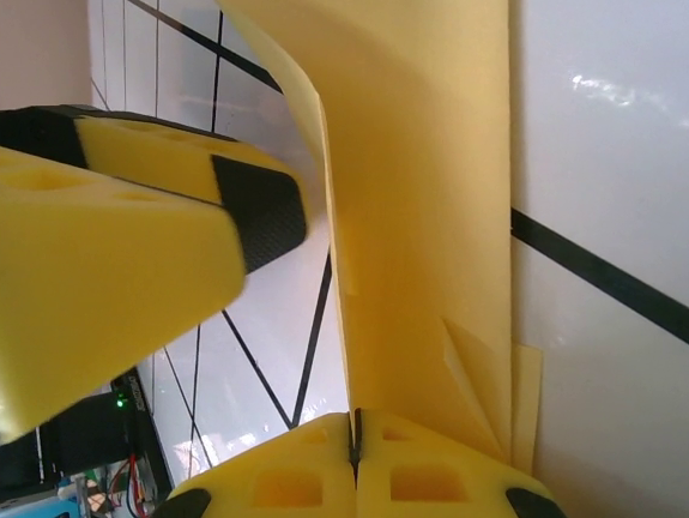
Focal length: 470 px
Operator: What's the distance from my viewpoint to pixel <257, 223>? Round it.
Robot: 4 in
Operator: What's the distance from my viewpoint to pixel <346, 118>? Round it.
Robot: 4 in
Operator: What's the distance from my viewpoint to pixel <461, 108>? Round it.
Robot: 3 in
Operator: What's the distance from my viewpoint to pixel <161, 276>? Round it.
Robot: 3 in
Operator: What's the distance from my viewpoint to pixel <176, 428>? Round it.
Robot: 12 in
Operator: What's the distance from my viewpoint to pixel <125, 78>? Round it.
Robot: 14 in
